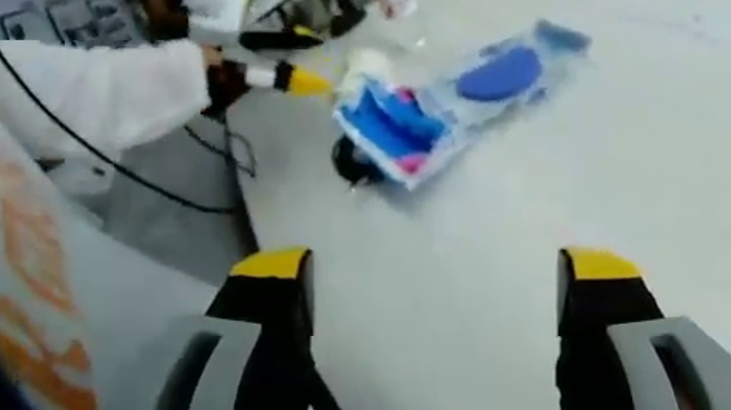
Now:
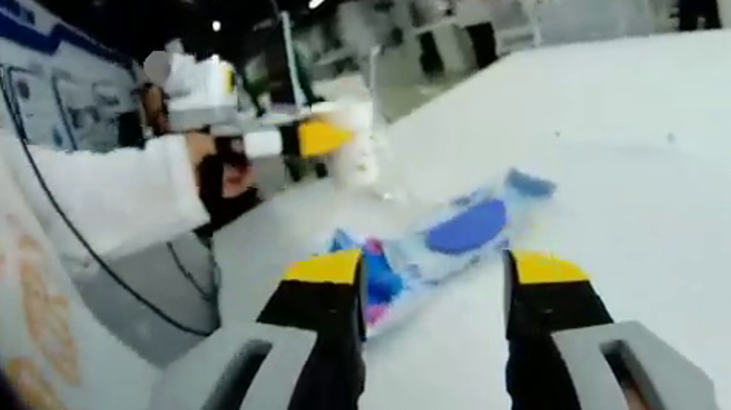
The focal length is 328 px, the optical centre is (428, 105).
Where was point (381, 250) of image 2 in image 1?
[413, 98]
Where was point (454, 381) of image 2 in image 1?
[500, 234]
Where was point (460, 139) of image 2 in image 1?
out of view
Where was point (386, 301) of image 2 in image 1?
[425, 148]
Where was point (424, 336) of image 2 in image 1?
[466, 186]
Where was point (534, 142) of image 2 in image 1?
[561, 0]
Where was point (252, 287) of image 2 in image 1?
[274, 155]
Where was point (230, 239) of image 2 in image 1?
[246, 111]
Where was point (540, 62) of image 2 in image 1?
out of view
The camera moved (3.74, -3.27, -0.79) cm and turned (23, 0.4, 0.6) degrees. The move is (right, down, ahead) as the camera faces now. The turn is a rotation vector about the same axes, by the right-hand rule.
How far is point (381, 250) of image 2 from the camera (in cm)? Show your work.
Match in image 1: (413, 98)
Lens distortion: too large to triangulate
Depth by eye ≈ 36.1 cm
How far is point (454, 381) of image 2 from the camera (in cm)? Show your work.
Match in image 1: (500, 234)
Lens distortion: too large to triangulate
Depth by eye ≈ 19.4 cm
